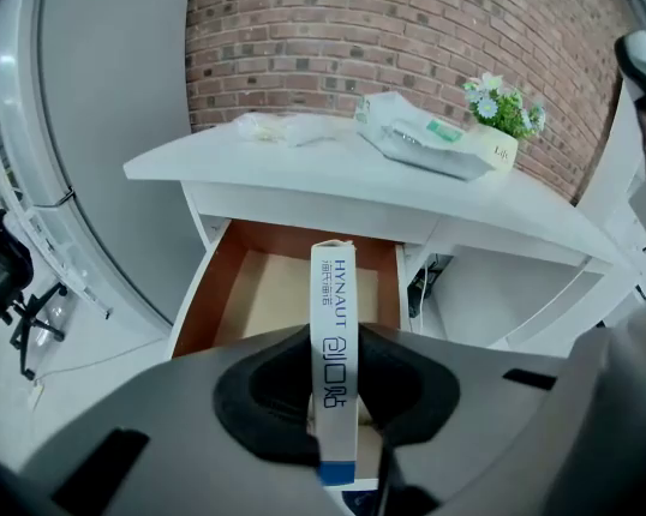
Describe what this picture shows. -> A gripper holds a narrow box with printed lettering over an open drawer in a desk that stands by a brick wall.
How far off is the open desk drawer near (x=259, y=293) from whoever took this picture? No need to be exact. Write numbers in words. -> thirteen inches
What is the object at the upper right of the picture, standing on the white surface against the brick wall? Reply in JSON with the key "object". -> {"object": "potted flowers"}
Quick one: the spot at (x=273, y=295) or the spot at (x=313, y=363), which is farther out from the camera? -> the spot at (x=273, y=295)
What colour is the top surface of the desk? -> White
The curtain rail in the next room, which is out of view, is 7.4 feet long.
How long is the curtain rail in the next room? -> The curtain rail in the next room is 7.4 feet long.
